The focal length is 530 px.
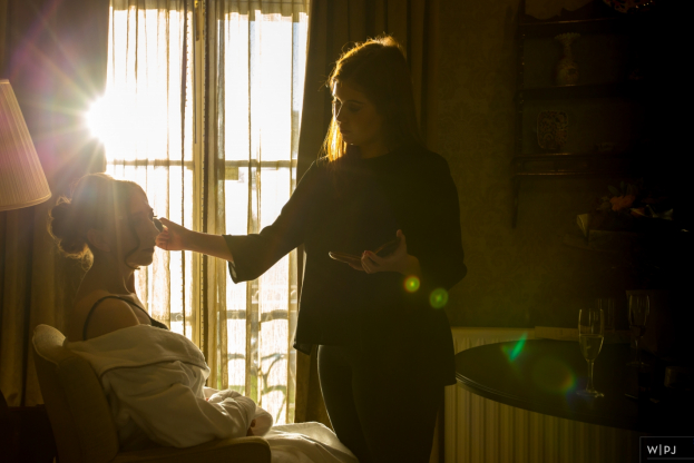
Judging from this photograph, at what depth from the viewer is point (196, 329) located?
245 cm

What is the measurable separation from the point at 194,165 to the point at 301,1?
89 centimetres

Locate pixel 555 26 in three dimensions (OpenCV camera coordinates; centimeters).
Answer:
(90, -89, 234)

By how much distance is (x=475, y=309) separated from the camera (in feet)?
8.19

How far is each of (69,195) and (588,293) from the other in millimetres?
2372

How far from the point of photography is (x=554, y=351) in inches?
66.2

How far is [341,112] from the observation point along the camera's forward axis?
143 centimetres

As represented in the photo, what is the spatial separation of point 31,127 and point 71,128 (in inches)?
6.6

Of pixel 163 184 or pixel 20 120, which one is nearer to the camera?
pixel 20 120

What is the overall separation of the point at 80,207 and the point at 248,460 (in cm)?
76

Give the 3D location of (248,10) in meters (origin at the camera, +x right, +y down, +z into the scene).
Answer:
(-0.44, -0.99, 2.40)

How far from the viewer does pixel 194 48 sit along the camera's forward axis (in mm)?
2420

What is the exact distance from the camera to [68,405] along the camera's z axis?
3.63 feet

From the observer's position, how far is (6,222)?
7.57ft

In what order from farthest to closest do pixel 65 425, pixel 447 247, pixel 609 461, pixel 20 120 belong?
1. pixel 609 461
2. pixel 20 120
3. pixel 447 247
4. pixel 65 425

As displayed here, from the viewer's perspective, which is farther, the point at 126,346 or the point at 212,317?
the point at 212,317

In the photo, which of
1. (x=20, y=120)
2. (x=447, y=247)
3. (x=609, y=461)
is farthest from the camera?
(x=609, y=461)

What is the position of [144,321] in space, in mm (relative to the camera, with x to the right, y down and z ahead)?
(-508, 225, 1316)

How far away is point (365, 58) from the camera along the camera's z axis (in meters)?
1.40

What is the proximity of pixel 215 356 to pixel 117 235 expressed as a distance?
1.20 meters

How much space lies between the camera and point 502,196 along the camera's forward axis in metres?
2.49

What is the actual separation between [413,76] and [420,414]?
1530mm

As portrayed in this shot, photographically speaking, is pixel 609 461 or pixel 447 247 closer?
pixel 447 247
